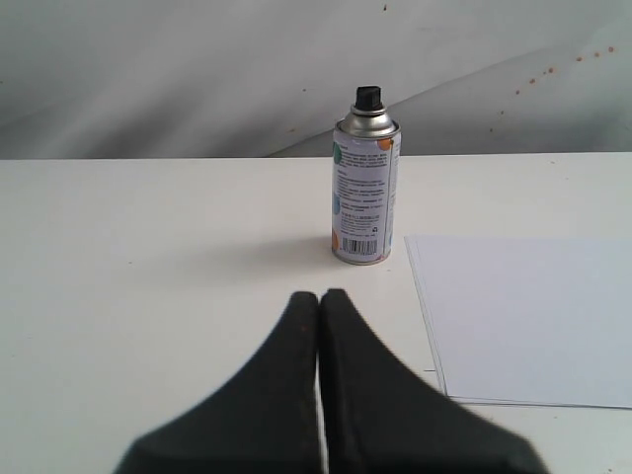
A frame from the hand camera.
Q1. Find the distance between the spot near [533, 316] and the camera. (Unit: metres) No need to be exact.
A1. 0.40

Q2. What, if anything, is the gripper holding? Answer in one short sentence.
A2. The gripper isn't holding anything.

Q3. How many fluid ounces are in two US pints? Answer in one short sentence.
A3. There are 32 fluid ounces in two US pints.

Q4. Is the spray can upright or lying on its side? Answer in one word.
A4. Upright

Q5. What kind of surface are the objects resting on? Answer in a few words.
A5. A white, flat tabletop

